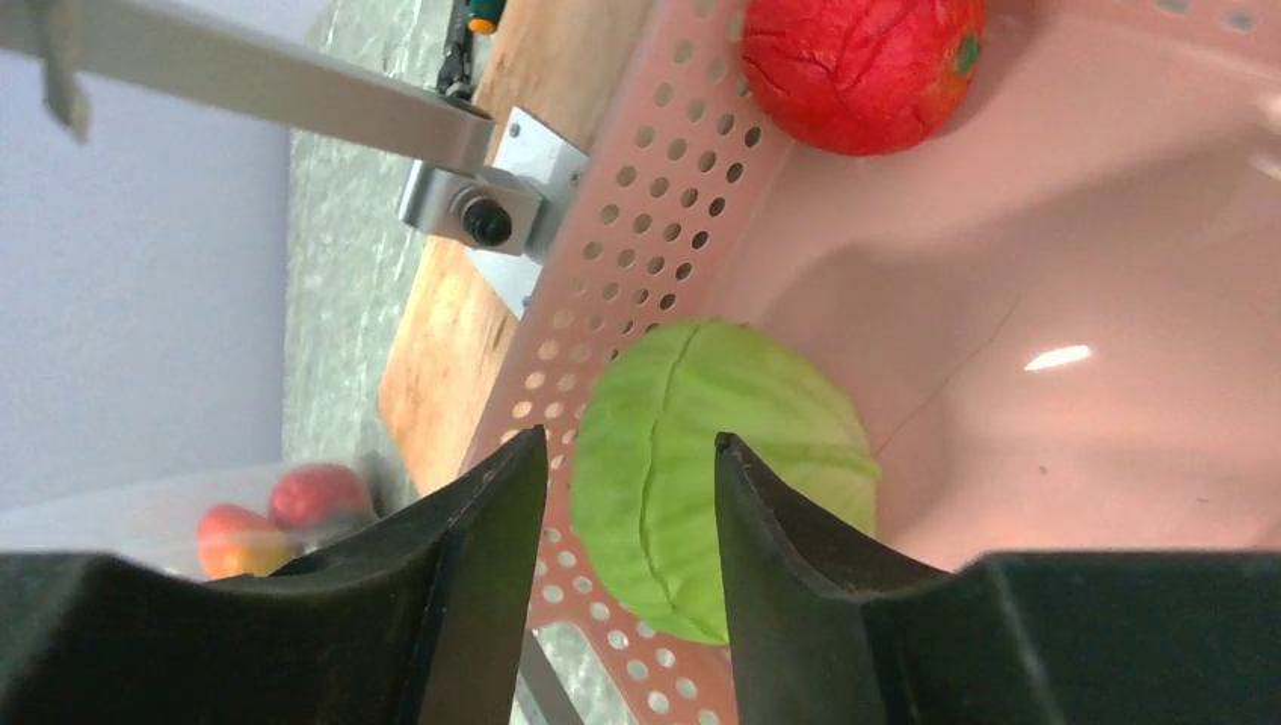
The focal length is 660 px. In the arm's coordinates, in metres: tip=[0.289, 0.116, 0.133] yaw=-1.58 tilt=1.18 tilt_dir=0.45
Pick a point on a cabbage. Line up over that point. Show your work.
Cabbage: at (704, 378)
Where the gripper would land: (879, 437)
Error right in the picture: about -0.008 m
Error up in the picture: about 0.017 m
Picture right, in the arm's axes = (cos(yaw), sin(yaw)) = (cos(-1.58), sin(-1.58)) = (-0.009, -1.000)
Picture up, in the arm's axes = (-sin(yaw), cos(yaw)) = (1.000, -0.009)
Move = error right * picture right + error up * picture up = -0.008 * (-0.009, -1.000) + 0.017 * (1.000, -0.009) = (0.017, 0.008) m
New position = tip + move = (0.289, 0.116) + (0.017, 0.008) = (0.306, 0.124) m
Length of the move = sqrt(0.017^2 + 0.008^2) = 0.019 m
Lined up before the move (within 0.02 m)? 0.019 < 0.02, so yes
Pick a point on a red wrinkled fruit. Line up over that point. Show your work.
Red wrinkled fruit: at (855, 64)
Where the gripper would land: (879, 437)
Error right in the picture: about 0.027 m (measured in the arm's xy plane; from this camera angle, the point appears left of the landing spot)
Error up in the picture: about 0.104 m
Picture right, in the arm's axes = (cos(yaw), sin(yaw)) = (cos(-1.58), sin(-1.58)) = (-0.009, -1.000)
Picture up, in the arm's axes = (-sin(yaw), cos(yaw)) = (1.000, -0.009)
Move = error right * picture right + error up * picture up = 0.027 * (-0.009, -1.000) + 0.104 * (1.000, -0.009) = (0.104, -0.028) m
New position = tip + move = (0.289, 0.116) + (0.104, -0.028) = (0.393, 0.088) m
Length of the move = sqrt(0.104^2 + (-0.028)^2) = 0.108 m
Lined up before the move (within 0.02 m)? 0.108 >= 0.02, so no
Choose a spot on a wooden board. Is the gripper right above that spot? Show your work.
Wooden board: at (567, 38)
Where the gripper would land: (879, 437)
Error right in the picture: about -0.166 m
Error up in the picture: about 0.216 m
Picture right, in the arm's axes = (cos(yaw), sin(yaw)) = (cos(-1.58), sin(-1.58)) = (-0.009, -1.000)
Picture up, in the arm's axes = (-sin(yaw), cos(yaw)) = (1.000, -0.009)
Move = error right * picture right + error up * picture up = -0.166 * (-0.009, -1.000) + 0.216 * (1.000, -0.009) = (0.217, 0.164) m
New position = tip + move = (0.289, 0.116) + (0.217, 0.164) = (0.506, 0.280) m
Length of the move = sqrt(0.217^2 + 0.164^2) = 0.272 m
Lined up (within 0.02 m)? 0.272 >= 0.02, so no
